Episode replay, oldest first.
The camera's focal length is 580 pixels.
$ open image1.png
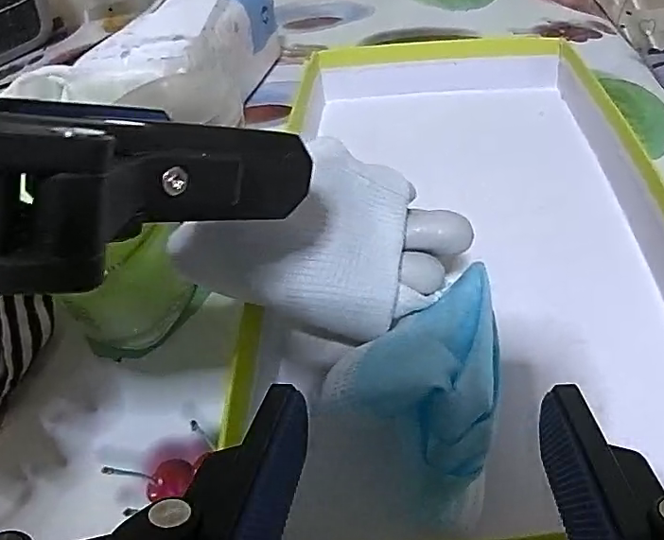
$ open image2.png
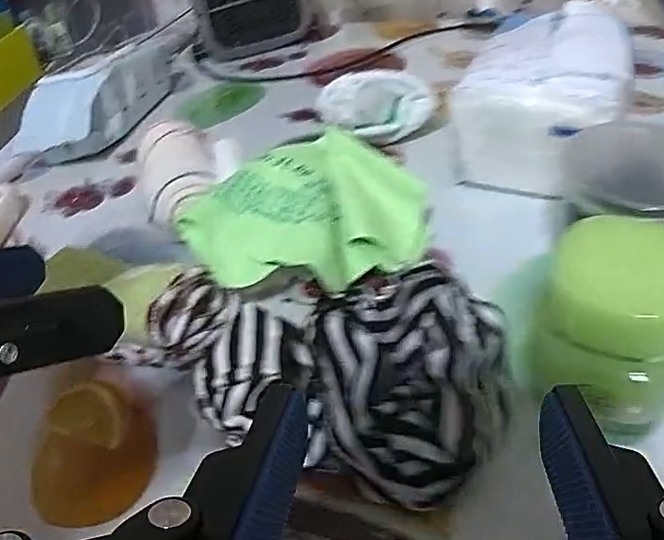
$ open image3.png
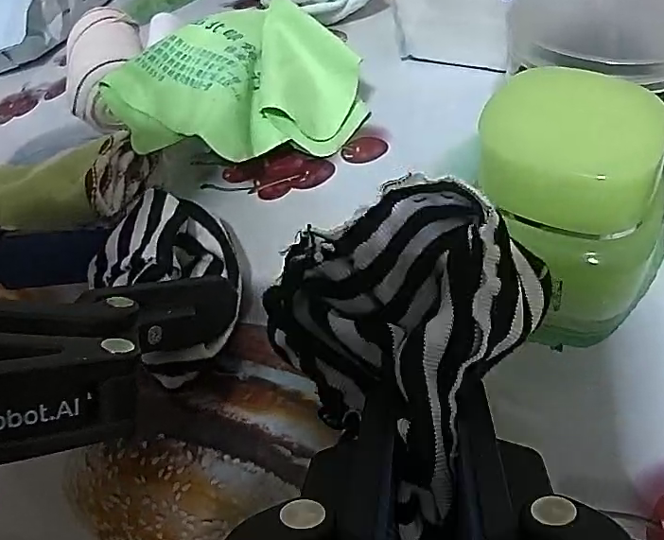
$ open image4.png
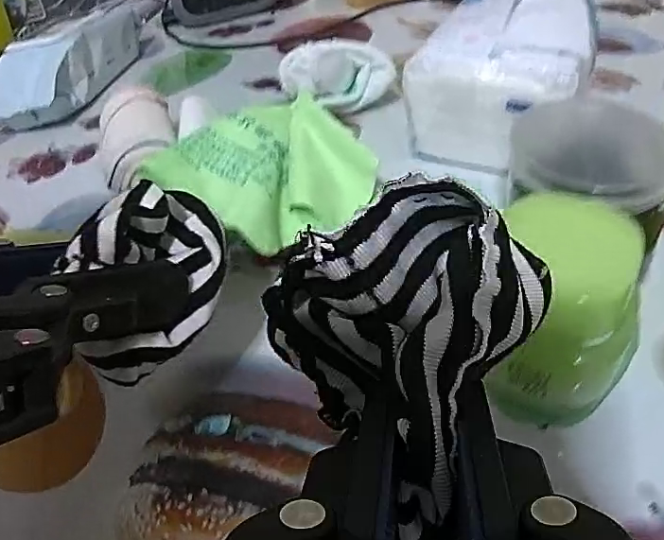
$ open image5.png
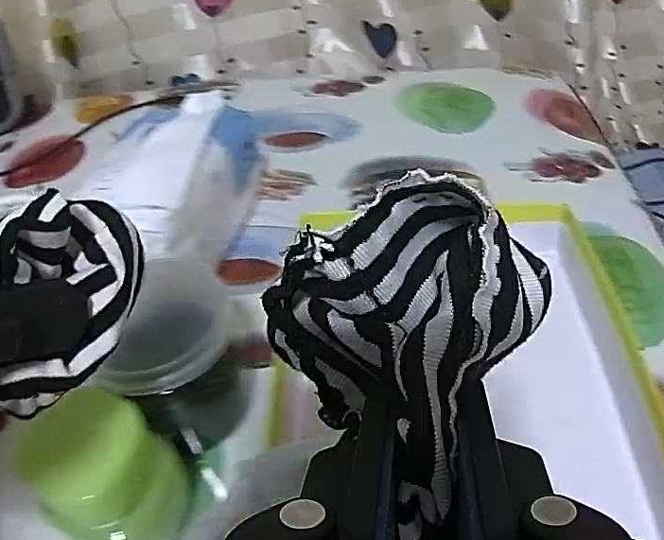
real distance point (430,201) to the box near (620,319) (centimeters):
17.3
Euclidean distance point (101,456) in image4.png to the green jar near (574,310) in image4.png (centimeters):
17.8
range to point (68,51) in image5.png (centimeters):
61.7
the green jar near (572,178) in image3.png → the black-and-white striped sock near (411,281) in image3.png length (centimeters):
4.4
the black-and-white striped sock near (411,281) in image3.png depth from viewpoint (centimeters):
10.7
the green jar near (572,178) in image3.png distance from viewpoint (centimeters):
11.8
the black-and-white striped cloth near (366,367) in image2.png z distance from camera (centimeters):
18.8
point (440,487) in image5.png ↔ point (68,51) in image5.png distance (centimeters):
68.7
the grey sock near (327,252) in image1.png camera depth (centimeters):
16.4
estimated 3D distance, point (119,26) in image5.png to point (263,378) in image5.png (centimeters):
49.3
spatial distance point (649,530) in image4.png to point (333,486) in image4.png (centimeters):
12.4
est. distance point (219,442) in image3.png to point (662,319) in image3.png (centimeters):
13.5
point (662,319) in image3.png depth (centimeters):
15.3
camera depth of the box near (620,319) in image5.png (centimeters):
23.8
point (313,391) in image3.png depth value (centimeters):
16.5
